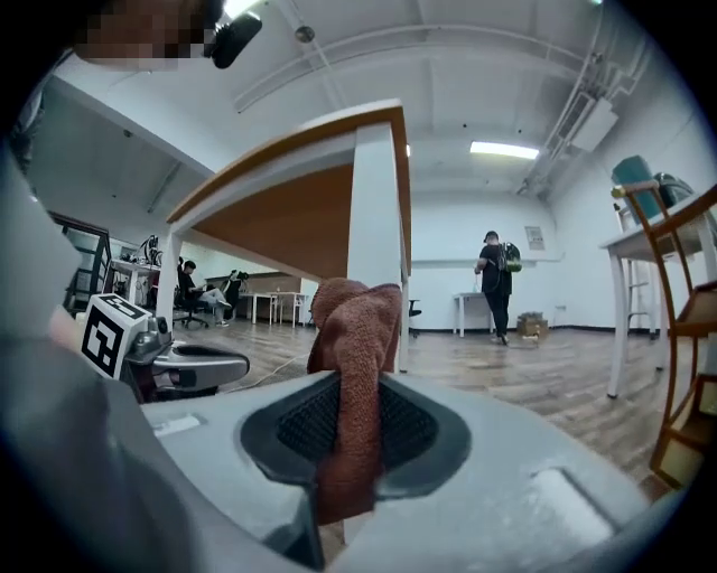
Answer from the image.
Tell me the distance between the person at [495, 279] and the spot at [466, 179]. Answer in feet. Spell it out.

seven feet

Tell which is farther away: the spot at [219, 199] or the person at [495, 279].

the person at [495, 279]

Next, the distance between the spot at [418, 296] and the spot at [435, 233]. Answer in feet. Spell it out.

four feet

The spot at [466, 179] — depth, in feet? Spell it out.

nine feet

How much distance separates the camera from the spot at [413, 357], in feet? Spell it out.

five feet

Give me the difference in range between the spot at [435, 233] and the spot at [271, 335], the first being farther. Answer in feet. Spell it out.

three feet

